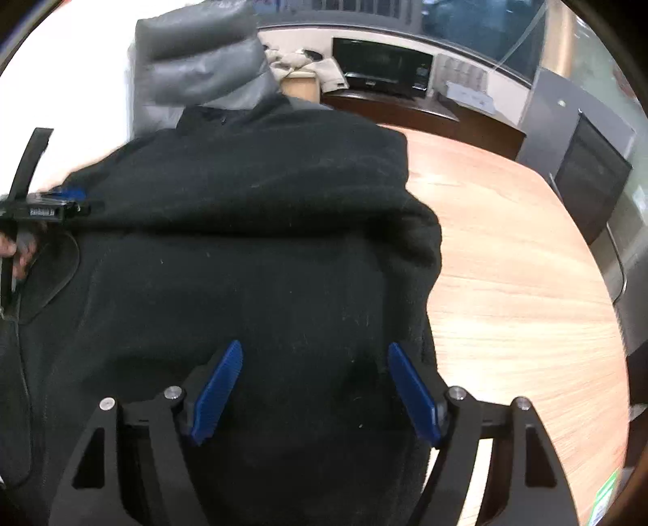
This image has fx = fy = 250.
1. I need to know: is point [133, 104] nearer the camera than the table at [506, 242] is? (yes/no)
No
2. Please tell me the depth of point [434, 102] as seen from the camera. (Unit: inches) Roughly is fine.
40
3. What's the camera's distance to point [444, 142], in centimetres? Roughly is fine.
36
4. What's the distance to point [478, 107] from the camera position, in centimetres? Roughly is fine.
96
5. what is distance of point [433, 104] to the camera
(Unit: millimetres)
1006
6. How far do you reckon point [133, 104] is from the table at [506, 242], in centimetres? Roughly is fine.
134
